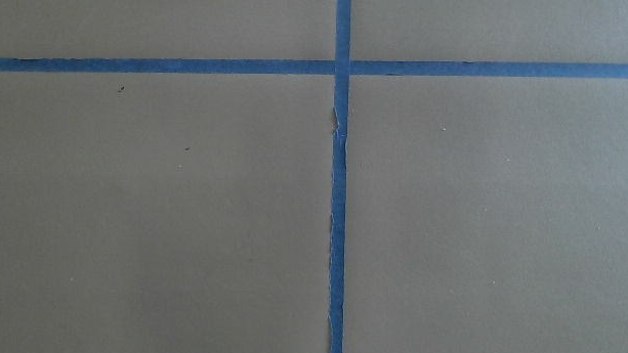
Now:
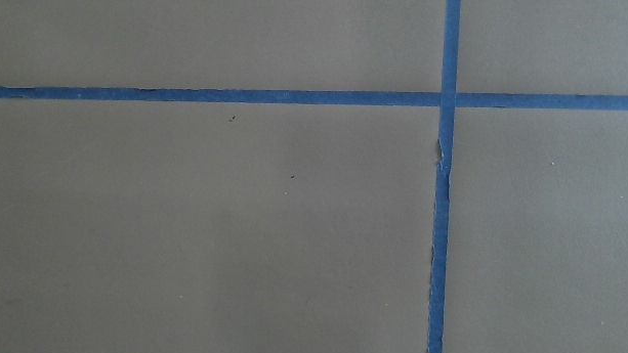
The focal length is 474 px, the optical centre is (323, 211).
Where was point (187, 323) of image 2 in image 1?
[80, 307]
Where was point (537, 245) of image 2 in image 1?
[431, 209]
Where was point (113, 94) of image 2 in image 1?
out of view
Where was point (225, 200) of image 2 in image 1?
[117, 175]
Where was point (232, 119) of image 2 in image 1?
[120, 89]
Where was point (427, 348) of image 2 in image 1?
[329, 317]
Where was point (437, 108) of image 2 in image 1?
[332, 77]
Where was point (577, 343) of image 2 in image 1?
[471, 303]
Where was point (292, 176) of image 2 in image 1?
[187, 148]
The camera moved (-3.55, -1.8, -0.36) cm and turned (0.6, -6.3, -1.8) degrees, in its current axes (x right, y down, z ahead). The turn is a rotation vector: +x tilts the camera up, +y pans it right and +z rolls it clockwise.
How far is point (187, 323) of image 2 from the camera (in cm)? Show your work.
In image 1: (80, 307)
Lens distortion: small
Corrected for the turn = (80, 307) rotated by (-0.6, 6.3, 1.8) degrees = (139, 301)
Parallax in x = 139 - 187 = -48 px
Pixels from centre = 139 - 323 = -184 px
Depth = (focal length * move right - pixels from centre * move ahead) / parallax = (474 * (-3.55) - (-184) * (-0.36)) / (-48) = (-1682.7 - 66.24) / (-48) = -1748.94 / (-48) = 36.4 cm
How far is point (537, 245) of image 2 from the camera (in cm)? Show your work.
In image 1: (431, 209)
Lens distortion: small
Corrected for the turn = (431, 209) rotated by (-0.6, 6.3, 1.8) degrees = (487, 218)
Parallax in x = 487 - 537 = -50 px
Pixels from centre = 487 - 323 = 164 px
Depth = (focal length * move right - pixels from centre * move ahead) / parallax = (474 * (-3.55) - 164 * (-0.36)) / (-50) = (-1682.7 - (-59.04)) / (-50) = -1623.66 / (-50) = 32.5 cm
